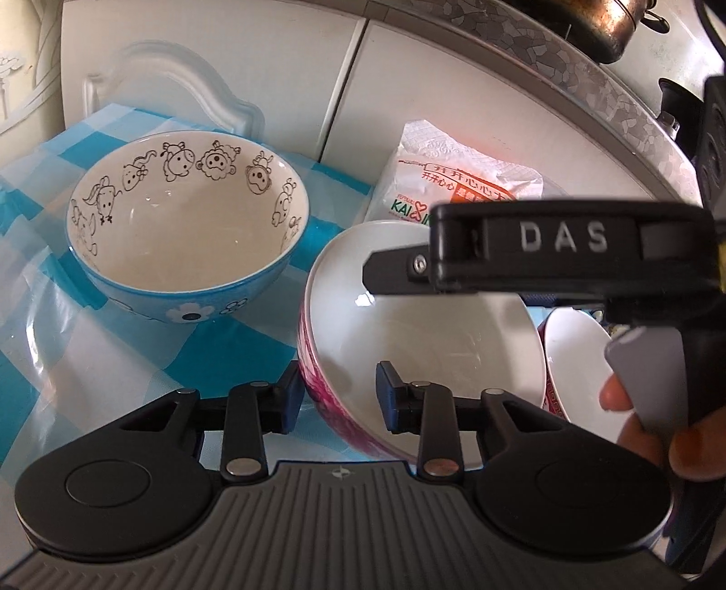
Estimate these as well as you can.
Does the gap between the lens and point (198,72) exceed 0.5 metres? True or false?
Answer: False
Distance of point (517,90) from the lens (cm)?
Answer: 21.2 centimetres
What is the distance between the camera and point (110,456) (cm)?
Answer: 5.3 centimetres
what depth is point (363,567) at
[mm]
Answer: 37 millimetres
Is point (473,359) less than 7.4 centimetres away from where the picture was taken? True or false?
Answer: False
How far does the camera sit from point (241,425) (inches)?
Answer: 2.9 inches
